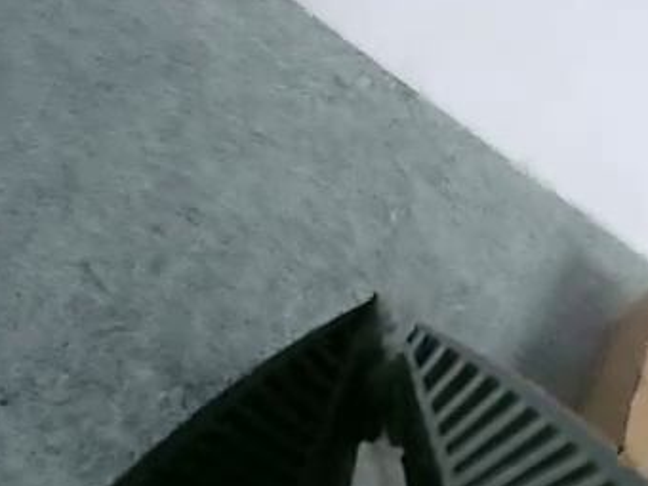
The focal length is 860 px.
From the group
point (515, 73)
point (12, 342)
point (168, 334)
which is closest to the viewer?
point (12, 342)

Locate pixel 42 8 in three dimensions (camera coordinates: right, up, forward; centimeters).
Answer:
(-12.0, 10.1, 38.4)

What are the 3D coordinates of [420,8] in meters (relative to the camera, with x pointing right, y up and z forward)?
(0.054, 0.132, 0.474)

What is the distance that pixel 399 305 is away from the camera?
1.225 feet

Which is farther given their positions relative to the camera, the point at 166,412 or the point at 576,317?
the point at 576,317

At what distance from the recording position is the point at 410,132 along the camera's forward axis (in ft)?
1.527

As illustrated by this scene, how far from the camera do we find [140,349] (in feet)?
0.979

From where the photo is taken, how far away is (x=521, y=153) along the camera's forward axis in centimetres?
50.3

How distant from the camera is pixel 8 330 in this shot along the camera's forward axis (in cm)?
28.2

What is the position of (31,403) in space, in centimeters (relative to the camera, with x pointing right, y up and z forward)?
(-8.5, -4.7, 27.0)

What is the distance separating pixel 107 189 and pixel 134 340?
0.218 ft

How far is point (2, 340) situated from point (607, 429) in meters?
0.217

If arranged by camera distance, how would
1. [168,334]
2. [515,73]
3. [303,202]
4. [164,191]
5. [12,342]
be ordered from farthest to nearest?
[515,73] > [303,202] > [164,191] > [168,334] > [12,342]

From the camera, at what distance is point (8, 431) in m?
0.262

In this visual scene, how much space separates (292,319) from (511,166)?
215 millimetres

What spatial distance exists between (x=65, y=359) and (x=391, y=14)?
0.928 ft

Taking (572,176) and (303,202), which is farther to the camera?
(572,176)

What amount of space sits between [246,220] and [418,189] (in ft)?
0.362

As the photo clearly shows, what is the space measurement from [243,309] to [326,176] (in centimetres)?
9.9

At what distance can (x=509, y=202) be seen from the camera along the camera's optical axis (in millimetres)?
472

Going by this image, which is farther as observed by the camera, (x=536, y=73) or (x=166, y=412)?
(x=536, y=73)

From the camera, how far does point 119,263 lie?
1.039 ft

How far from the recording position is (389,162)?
17.21 inches
